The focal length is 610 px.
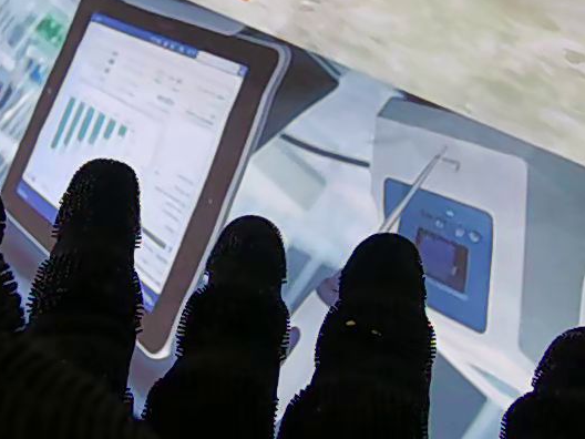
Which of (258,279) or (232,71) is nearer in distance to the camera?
(258,279)

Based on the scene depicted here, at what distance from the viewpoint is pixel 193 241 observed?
689 millimetres

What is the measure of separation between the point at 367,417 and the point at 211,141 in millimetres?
644

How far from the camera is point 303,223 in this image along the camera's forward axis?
2.102 ft

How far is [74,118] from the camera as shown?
0.832 m

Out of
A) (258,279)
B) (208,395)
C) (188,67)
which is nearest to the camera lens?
(208,395)

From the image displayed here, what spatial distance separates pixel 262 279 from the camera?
150 millimetres

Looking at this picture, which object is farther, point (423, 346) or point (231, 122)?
point (231, 122)

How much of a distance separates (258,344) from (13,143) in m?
0.843

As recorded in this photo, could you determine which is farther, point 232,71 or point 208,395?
point 232,71

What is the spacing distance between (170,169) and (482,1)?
514 mm

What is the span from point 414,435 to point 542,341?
17.85 inches

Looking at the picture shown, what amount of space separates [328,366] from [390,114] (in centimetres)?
54.9

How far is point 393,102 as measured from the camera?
65.7cm

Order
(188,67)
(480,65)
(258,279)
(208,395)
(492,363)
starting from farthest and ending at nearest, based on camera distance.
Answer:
(188,67)
(492,363)
(480,65)
(258,279)
(208,395)

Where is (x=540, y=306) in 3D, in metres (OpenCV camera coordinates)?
(0.196, 0.068, 0.541)

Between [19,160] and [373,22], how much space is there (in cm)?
64.2

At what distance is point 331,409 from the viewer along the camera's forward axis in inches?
4.61

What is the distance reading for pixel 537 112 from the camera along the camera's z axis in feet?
1.235

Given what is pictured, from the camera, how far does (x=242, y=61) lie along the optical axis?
76.3 centimetres

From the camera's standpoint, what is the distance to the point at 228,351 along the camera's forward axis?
0.130 metres

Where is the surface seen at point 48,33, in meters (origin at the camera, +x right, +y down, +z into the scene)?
(-0.395, -0.300, 0.912)

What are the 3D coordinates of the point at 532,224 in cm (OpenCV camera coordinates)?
(20.2, 0.2, 56.7)
